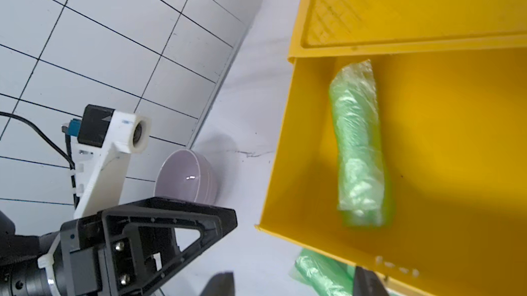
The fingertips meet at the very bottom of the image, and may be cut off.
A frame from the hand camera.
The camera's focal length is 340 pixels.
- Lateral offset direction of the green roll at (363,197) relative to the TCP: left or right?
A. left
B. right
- B
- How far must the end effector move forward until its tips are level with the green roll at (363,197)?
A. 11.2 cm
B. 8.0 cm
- A
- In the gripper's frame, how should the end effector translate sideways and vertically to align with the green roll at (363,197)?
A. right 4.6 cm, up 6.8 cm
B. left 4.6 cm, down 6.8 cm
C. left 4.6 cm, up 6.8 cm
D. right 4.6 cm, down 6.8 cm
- D
